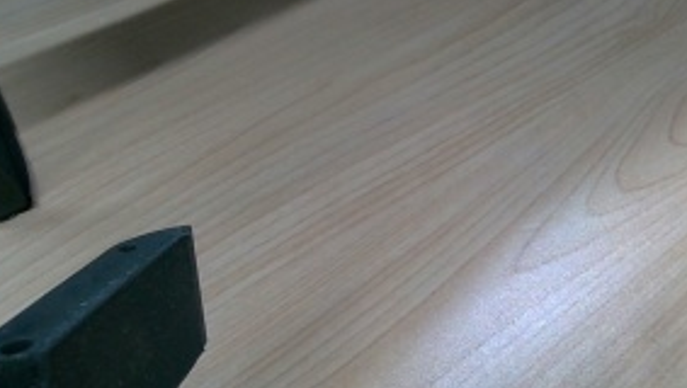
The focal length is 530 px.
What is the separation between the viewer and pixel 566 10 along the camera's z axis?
276 mm

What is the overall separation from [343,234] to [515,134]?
0.272 feet

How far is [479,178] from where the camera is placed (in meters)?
0.20

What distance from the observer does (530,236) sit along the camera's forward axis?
0.17 meters

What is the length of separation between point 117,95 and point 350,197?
164 mm

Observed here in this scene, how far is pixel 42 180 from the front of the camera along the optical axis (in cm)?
25.1

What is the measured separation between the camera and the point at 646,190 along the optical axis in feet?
0.57

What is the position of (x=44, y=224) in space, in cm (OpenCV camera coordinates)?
(-12.0, 1.3, 22.7)

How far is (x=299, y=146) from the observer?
0.23 meters

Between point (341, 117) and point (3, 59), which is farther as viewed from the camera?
point (3, 59)

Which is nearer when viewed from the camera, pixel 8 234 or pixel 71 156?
pixel 8 234

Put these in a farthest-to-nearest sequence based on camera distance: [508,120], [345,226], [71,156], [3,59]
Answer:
[3,59], [71,156], [508,120], [345,226]

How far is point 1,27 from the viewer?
0.41 m

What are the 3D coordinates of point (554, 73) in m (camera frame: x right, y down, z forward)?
(0.098, -0.056, 0.236)

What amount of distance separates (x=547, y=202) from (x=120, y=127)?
8.12 inches

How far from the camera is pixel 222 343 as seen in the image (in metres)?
0.17

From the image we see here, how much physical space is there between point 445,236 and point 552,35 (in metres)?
0.14

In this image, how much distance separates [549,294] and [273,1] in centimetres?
27.9

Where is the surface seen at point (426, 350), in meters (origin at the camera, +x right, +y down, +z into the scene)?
(0.024, 0.045, 0.149)

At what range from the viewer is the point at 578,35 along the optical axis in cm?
25.7

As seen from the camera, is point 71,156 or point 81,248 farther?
point 71,156

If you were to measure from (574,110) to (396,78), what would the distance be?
0.09 m

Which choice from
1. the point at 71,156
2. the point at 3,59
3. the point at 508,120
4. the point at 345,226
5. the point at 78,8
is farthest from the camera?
the point at 78,8
